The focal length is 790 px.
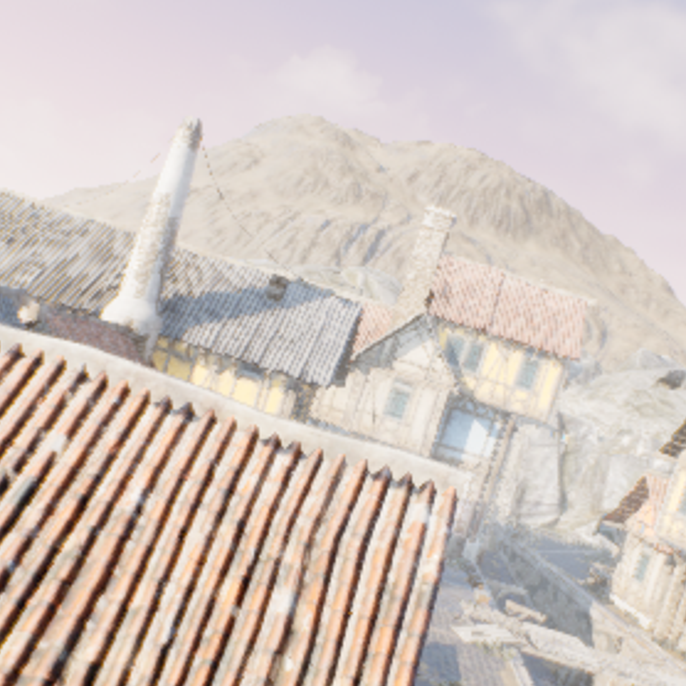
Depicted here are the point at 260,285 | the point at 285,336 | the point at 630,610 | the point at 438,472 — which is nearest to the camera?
the point at 438,472

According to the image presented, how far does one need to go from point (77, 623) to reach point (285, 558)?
4.76 ft

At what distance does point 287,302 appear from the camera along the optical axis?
2626 cm

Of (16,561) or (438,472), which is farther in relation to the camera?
(438,472)

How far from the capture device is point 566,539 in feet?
171

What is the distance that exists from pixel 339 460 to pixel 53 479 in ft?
7.07

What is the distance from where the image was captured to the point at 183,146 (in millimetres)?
23807

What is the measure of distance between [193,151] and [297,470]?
63.6ft

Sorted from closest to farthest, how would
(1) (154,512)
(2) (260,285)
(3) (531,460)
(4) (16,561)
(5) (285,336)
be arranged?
(4) (16,561) < (1) (154,512) < (5) (285,336) < (2) (260,285) < (3) (531,460)

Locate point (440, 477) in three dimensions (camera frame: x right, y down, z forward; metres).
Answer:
(0.79, 1.11, 6.26)

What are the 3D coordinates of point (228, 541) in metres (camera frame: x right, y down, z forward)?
(-0.81, 1.44, 5.54)

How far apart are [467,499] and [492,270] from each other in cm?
1058

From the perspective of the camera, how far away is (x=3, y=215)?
26909mm

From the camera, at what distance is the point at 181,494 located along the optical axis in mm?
5829

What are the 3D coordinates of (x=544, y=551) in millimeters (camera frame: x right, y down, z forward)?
(11568, 12126, 44201)

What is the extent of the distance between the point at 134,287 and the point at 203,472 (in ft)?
60.4

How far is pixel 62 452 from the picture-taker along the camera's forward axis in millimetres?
5909

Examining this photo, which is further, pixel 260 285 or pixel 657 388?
pixel 657 388

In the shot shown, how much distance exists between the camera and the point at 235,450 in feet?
20.3

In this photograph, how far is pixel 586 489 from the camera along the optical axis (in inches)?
2635

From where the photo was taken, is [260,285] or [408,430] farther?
[408,430]

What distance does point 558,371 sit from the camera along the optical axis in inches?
1354

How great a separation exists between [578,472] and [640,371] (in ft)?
42.5
